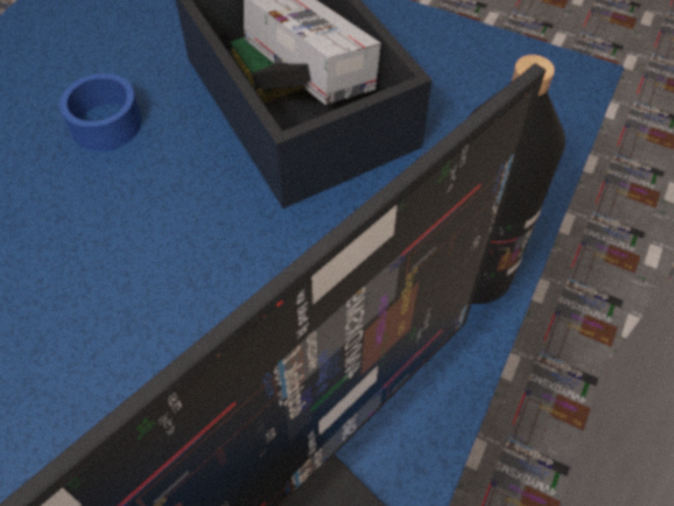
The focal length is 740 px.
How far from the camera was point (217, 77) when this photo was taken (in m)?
0.909

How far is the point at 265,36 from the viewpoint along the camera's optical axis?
950 mm

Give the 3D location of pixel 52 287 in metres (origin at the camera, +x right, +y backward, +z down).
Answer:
(-0.323, -0.831, 0.039)

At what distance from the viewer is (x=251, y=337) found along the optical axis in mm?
341

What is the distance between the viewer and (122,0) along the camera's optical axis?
1.099 meters

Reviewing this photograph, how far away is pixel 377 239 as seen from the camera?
381mm

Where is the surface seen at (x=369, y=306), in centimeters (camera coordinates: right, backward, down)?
(1.9, -43.9, 3.1)

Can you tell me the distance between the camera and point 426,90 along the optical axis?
2.795 feet

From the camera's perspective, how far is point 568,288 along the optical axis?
1.790 meters

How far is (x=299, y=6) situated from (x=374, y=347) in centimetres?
58.8

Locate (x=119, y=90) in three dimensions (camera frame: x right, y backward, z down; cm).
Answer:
(-28.7, -95.6, -21.4)

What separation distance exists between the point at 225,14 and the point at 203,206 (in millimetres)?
284

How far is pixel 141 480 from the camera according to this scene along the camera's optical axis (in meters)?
0.350

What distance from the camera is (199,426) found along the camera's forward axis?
36.1 cm

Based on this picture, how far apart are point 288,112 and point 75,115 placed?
11.00 inches
